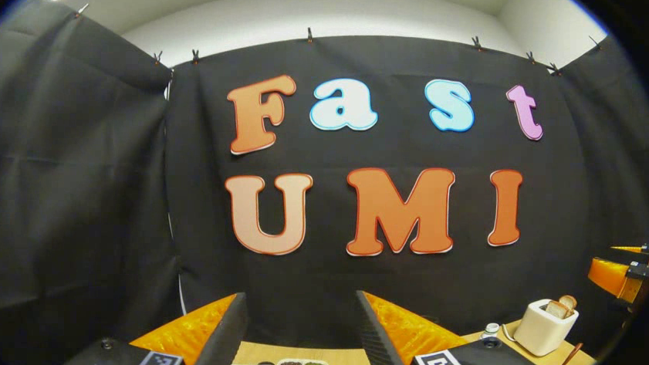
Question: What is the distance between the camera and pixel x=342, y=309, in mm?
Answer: 770 mm

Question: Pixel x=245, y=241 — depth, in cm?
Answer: 85.5 cm

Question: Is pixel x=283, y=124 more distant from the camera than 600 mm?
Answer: yes

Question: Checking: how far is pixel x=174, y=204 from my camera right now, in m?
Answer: 0.904 m

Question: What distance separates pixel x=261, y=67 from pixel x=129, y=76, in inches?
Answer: 22.3 in

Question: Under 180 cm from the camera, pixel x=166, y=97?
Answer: yes

